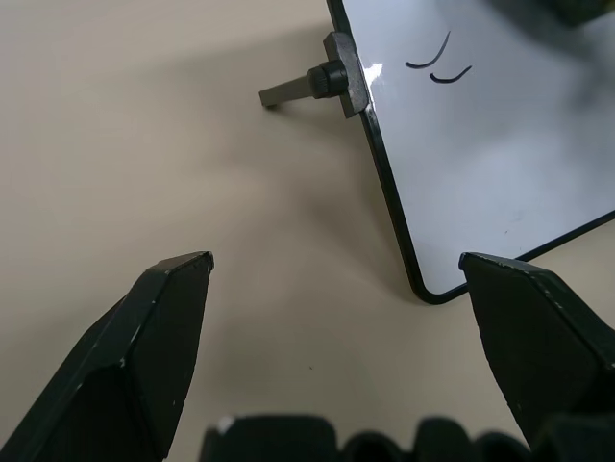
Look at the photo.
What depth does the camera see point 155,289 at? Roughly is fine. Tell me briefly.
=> The camera sees point 155,289 at a depth of 3 inches.
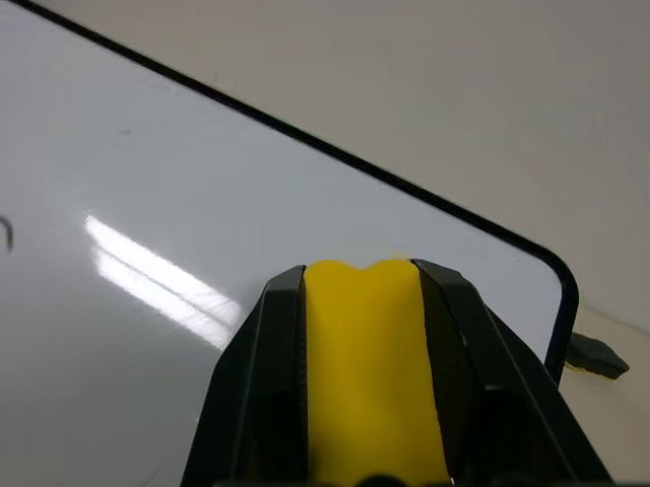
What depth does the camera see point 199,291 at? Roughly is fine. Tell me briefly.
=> The camera sees point 199,291 at a depth of 4 inches.
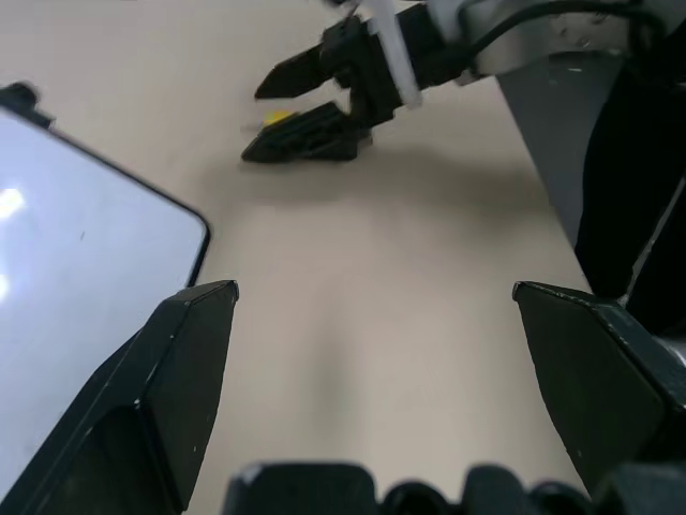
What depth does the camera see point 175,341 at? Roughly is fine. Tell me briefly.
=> The camera sees point 175,341 at a depth of 3 inches.
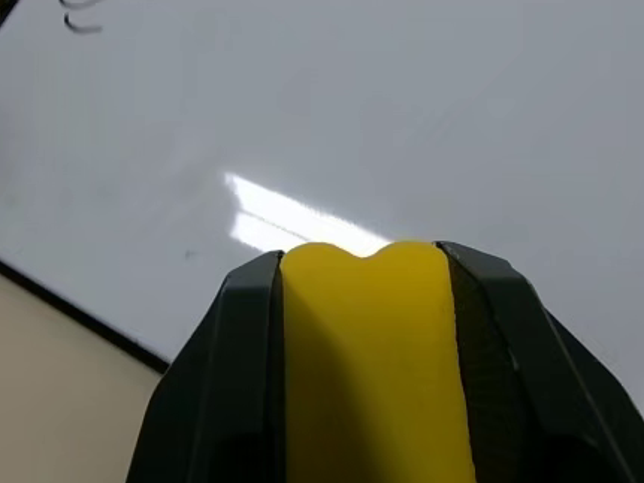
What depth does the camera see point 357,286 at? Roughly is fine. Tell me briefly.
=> The camera sees point 357,286 at a depth of 4 inches.
